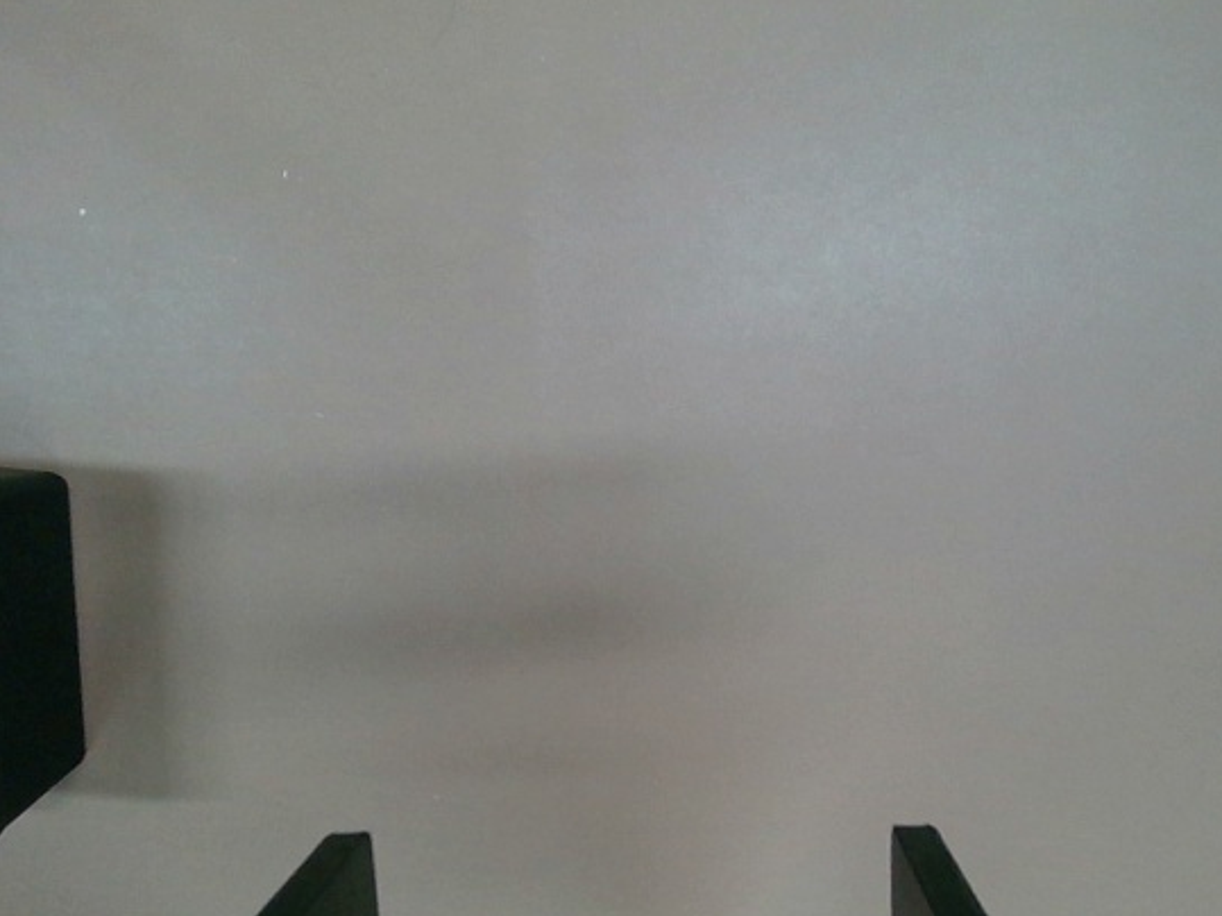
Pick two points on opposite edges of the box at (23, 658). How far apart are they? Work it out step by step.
True size: about 23.2 cm
Opposite edges: (23, 470), (23, 810)
Apparent size = 810 - 470 = 340 px
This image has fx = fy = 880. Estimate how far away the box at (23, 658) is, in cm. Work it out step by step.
Distance from the camera = focal length * true size / apparent size = 880 * 23.2 / 340 = 60.0 cm
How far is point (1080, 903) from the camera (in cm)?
66.2
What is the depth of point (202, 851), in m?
0.680
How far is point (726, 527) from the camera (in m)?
0.610
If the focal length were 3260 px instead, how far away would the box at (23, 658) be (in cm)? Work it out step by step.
Distance from the camera = focal length * true size / apparent size = 3260 * 23.2 / 340 = 222.4 cm
